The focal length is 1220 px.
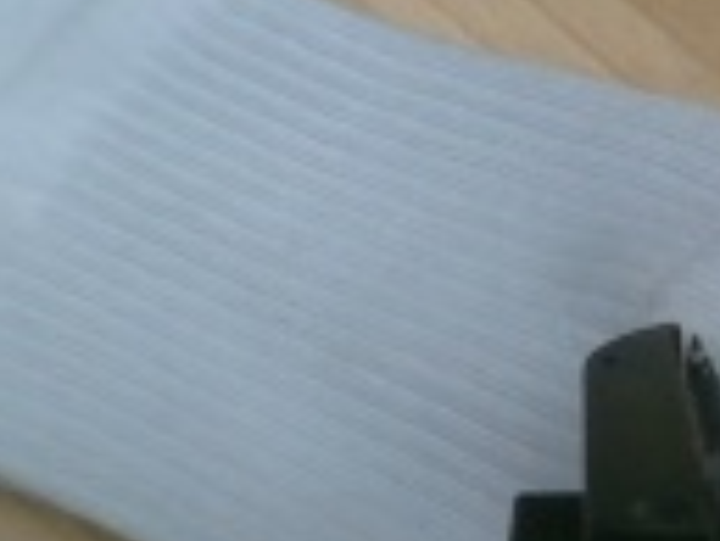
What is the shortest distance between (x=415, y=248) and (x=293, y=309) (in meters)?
0.016

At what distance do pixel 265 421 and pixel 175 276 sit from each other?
0.024 m

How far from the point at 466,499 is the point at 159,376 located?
41 millimetres

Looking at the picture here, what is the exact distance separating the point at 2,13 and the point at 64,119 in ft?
0.067

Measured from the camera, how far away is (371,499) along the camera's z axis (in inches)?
5.21

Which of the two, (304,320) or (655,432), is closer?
(655,432)

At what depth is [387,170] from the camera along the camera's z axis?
155mm

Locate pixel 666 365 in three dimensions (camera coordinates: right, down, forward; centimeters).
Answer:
(2.5, 0.8, 9.7)

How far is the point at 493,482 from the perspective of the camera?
12.7cm

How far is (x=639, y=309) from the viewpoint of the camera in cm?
13.1

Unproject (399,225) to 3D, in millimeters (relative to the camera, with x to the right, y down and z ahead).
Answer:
(5, -5, 149)

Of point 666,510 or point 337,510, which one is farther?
point 337,510

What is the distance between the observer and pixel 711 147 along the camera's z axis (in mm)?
140

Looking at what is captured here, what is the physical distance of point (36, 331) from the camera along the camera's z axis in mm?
155

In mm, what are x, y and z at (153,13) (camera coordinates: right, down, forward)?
(-27, -35, 178)

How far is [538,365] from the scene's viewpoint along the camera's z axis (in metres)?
0.131

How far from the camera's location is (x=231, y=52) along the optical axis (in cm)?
17.3

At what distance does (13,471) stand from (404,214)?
54 millimetres

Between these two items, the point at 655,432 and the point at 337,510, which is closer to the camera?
the point at 655,432

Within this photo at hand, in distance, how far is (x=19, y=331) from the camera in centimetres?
15.6
